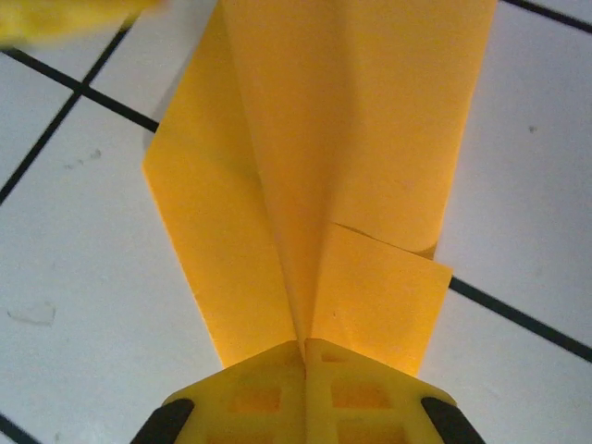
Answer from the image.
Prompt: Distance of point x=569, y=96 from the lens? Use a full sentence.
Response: Point x=569, y=96 appears at a camera distance of 118 millimeters.

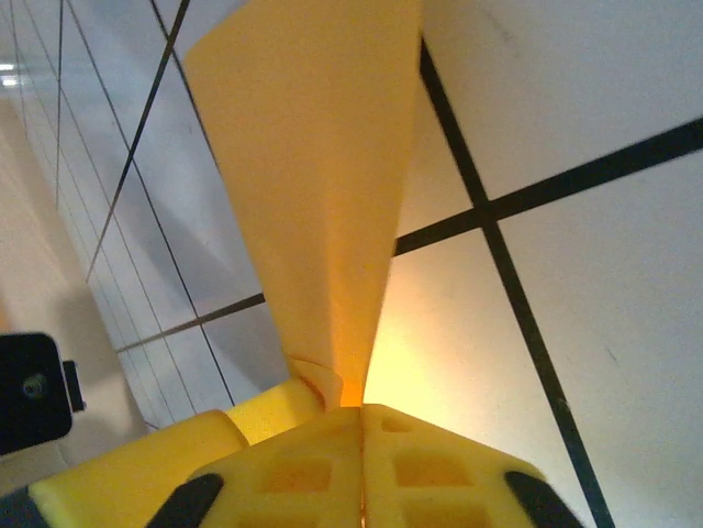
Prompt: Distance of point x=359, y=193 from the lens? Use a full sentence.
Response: Point x=359, y=193 appears at a camera distance of 104 millimeters.

